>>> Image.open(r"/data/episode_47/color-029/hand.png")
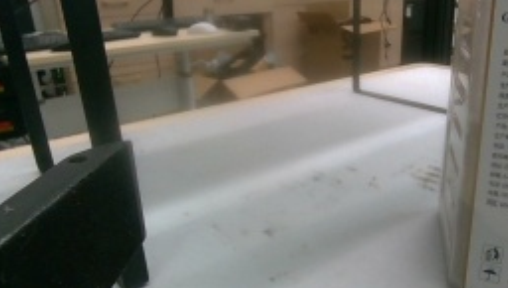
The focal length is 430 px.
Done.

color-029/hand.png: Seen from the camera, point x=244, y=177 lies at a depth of 32.5 centimeters.
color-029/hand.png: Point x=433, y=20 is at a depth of 144.3 centimeters.
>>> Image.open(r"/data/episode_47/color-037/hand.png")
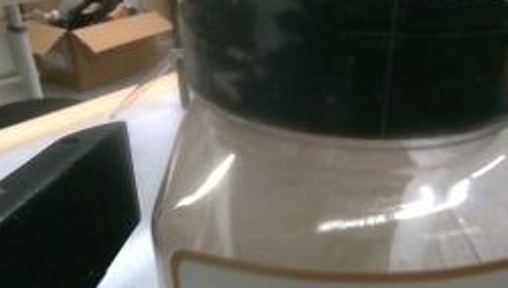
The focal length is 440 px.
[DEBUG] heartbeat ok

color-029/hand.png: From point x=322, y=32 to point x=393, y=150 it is 260.4 centimeters.
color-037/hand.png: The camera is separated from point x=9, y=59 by 168.5 centimeters.
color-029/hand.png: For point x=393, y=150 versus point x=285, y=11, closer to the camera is point x=393, y=150.
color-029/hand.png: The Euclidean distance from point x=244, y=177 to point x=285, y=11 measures 277.5 centimeters.
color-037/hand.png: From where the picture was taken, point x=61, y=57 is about 219.3 centimeters away.
